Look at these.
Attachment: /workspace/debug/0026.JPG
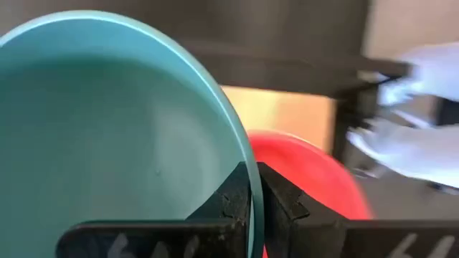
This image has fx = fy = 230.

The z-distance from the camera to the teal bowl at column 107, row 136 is 14.5cm.
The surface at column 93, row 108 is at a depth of 13.9cm.
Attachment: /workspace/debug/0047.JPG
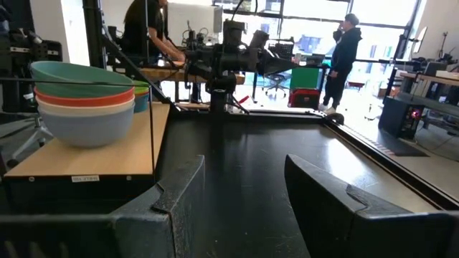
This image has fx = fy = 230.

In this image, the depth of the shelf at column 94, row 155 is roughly 42.9cm.
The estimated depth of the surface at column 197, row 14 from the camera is 202.1cm.
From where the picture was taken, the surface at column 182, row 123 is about 74.6cm away.
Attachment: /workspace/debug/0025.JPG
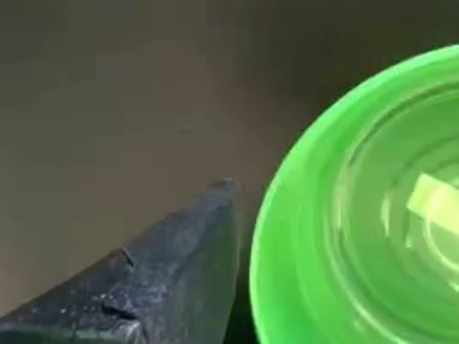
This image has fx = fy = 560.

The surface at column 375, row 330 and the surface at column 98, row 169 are 10.3cm apart.
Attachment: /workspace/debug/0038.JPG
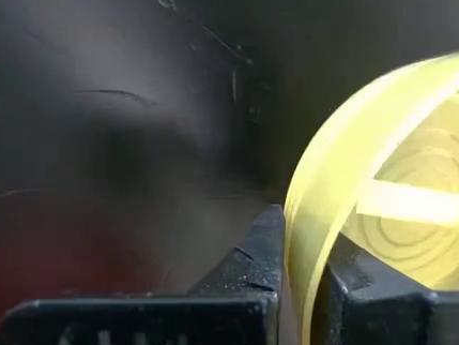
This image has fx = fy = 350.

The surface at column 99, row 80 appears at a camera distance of 12.6cm.
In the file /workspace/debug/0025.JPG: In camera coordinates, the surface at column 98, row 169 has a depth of 19.6cm.
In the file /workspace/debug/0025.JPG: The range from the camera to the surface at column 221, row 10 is 16.7cm.
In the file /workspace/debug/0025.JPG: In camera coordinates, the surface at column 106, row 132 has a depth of 19.1cm.
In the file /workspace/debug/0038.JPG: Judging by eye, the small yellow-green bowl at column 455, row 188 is 12.1cm from the camera.
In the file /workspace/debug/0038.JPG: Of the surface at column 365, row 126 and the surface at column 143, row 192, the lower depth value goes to the surface at column 365, row 126.
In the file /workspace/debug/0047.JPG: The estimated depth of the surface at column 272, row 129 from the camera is 76.8cm.
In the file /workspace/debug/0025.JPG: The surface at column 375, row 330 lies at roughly 17.2cm from the camera.
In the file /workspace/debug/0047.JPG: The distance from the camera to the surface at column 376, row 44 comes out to 398.1cm.
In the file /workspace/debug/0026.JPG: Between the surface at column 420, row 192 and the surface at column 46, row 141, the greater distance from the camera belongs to the surface at column 420, row 192.
